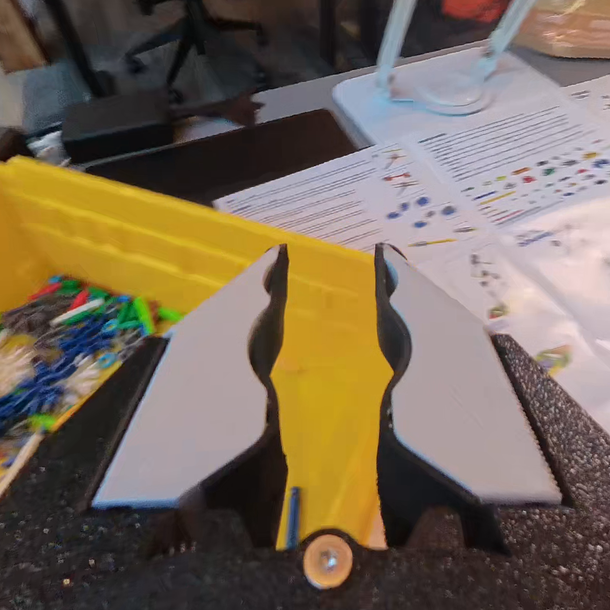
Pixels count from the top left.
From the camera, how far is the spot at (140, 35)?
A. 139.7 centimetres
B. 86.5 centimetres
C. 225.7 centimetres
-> C
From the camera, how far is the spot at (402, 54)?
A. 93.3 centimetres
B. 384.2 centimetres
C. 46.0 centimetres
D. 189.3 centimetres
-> D
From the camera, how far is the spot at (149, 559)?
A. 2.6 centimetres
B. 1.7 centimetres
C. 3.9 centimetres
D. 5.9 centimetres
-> D
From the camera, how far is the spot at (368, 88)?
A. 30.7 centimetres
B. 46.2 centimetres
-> B
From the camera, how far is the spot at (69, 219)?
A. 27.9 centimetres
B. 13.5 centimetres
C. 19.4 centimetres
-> A
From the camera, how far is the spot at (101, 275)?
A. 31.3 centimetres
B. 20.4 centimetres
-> A
